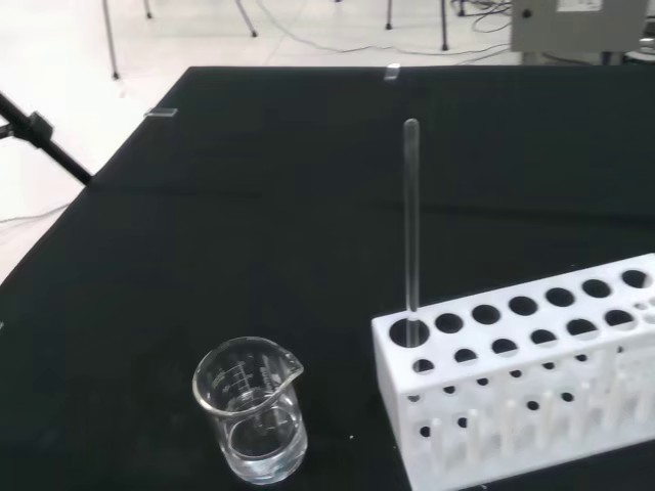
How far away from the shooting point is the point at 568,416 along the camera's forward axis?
47.9 centimetres

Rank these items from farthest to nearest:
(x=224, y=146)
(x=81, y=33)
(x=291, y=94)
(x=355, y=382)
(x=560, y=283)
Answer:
(x=81, y=33) > (x=291, y=94) > (x=224, y=146) > (x=355, y=382) > (x=560, y=283)

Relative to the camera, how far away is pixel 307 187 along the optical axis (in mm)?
764

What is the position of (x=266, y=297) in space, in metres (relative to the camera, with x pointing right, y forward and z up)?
(-0.065, 0.632, -0.051)

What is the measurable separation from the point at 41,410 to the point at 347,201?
1.257 ft

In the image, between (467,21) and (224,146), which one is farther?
(467,21)

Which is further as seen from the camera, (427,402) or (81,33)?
(81,33)

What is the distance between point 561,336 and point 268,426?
0.222 meters

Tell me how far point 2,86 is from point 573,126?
286.9 centimetres

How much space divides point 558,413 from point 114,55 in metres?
2.994

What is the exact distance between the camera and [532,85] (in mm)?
878

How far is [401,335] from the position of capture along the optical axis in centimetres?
46.9

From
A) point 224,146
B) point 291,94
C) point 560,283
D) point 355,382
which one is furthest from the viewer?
point 291,94

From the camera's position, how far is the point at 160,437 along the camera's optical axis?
525 mm

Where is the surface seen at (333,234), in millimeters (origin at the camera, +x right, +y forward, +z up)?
(3, 692, 13)

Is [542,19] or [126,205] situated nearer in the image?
[126,205]

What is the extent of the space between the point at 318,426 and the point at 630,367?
0.242 metres

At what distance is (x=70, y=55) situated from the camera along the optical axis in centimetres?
311.3

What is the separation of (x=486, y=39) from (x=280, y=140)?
1.892 m

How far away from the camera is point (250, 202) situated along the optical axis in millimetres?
757

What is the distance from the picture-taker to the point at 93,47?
10.335ft

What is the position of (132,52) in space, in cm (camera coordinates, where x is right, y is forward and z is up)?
(-95.6, 304.4, 93.9)

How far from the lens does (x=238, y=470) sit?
1.545 feet
